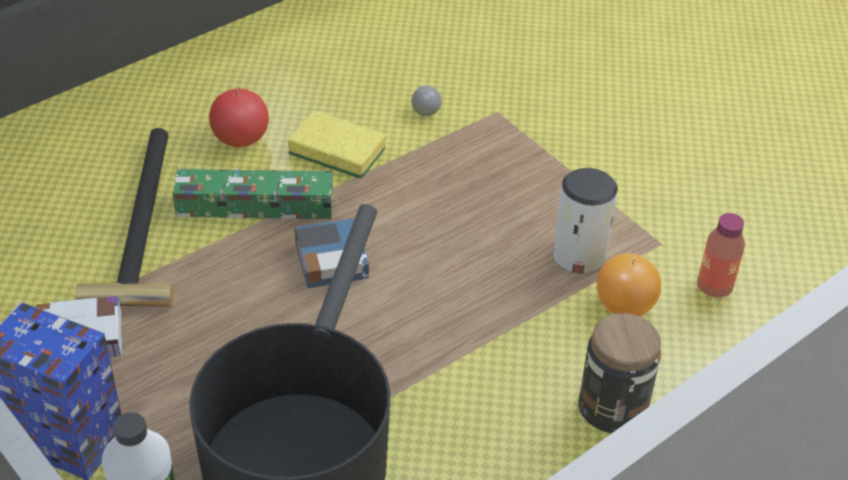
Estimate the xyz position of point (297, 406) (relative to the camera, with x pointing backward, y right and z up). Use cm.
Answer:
(-143.3, -13.9, -18.3)

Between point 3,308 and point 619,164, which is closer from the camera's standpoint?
point 3,308

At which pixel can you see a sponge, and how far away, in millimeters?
(337, 144), 1723 millimeters

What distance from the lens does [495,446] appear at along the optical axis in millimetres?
1407

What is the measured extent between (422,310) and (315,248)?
15.2 cm

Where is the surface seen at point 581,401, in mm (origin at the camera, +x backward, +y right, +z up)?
(-1425, 172, -176)

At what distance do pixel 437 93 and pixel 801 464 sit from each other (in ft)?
3.30

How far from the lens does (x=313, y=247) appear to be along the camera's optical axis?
1578mm

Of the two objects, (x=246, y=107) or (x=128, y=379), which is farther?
(x=246, y=107)

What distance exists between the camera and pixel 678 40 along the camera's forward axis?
1963 millimetres

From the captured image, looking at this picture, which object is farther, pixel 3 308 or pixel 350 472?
pixel 3 308

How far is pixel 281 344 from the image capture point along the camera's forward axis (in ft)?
4.55

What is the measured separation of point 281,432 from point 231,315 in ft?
0.62

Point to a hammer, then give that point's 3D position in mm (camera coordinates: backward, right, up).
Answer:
(137, 239), at (-1586, -348, 1)

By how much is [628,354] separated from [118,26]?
90.2cm

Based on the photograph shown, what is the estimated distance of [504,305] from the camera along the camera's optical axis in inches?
61.31

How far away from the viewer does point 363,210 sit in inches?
57.43

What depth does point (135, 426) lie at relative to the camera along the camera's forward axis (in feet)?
3.99

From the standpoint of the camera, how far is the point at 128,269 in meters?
1.55
